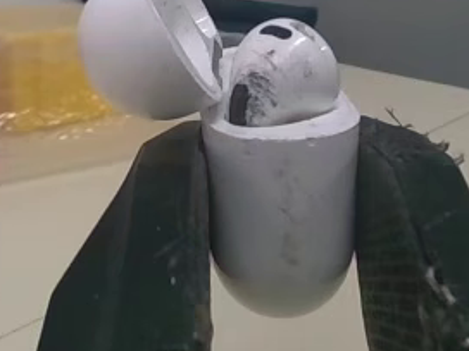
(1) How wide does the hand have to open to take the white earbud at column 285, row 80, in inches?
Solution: Something like 0.5 inches.
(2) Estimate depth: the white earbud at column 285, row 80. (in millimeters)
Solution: Maybe 82 millimeters.
